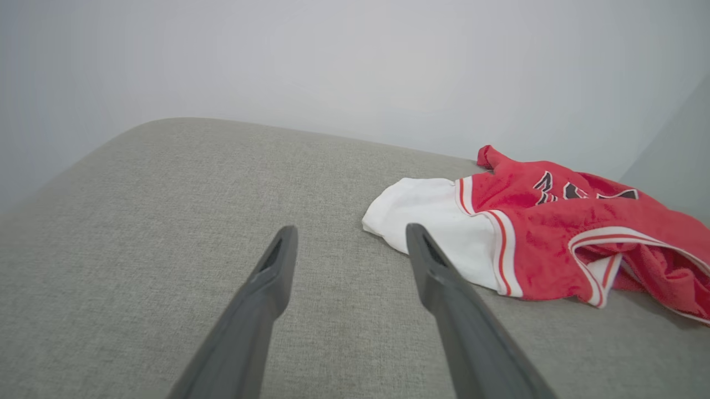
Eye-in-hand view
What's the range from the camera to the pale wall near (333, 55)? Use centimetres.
46.8 cm

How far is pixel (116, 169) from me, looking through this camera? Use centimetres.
28.3 cm

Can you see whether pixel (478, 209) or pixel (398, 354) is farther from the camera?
Pixel (478, 209)

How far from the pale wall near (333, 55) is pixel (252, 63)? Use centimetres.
14.3 cm

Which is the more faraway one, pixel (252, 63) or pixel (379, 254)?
Pixel (252, 63)

